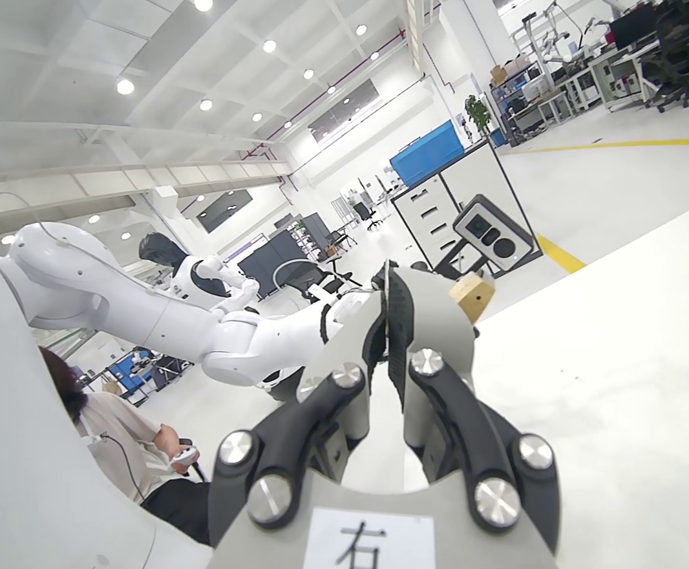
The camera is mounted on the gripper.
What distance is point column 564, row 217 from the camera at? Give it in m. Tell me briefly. About 2.40 m.
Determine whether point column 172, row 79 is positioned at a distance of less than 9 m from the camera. yep
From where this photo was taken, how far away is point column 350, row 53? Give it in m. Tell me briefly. Approximately 5.64 m.
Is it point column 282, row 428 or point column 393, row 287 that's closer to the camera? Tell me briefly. The closer one is point column 282, row 428.
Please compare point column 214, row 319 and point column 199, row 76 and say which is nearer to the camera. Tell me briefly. Point column 214, row 319, by the look of it.
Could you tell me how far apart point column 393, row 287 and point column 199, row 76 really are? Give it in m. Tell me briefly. That's roughly 5.14 m.
